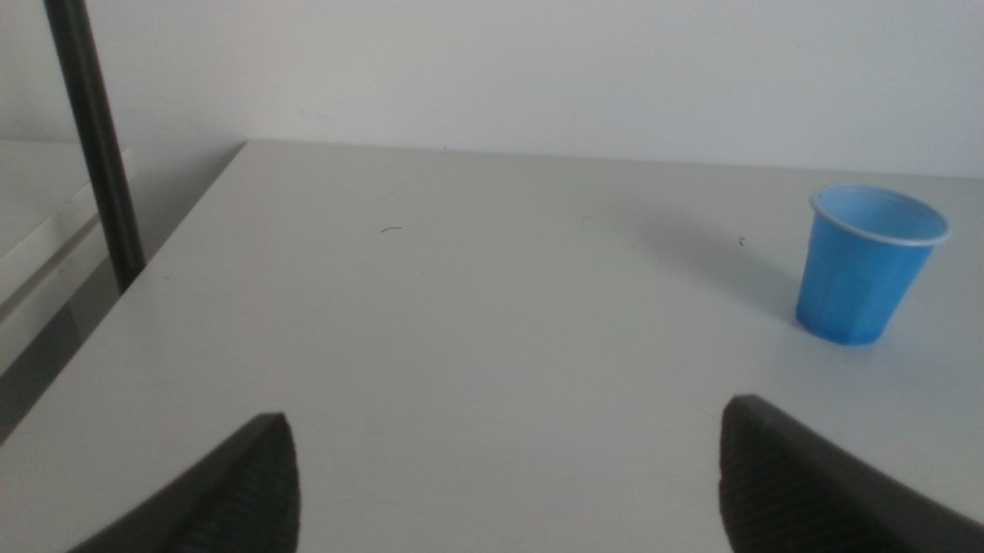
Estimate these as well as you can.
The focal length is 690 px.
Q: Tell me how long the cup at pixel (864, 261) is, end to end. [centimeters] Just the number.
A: 9.3
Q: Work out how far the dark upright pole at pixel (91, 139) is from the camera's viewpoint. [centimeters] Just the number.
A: 37.8
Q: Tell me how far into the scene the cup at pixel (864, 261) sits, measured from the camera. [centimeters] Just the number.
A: 38.2
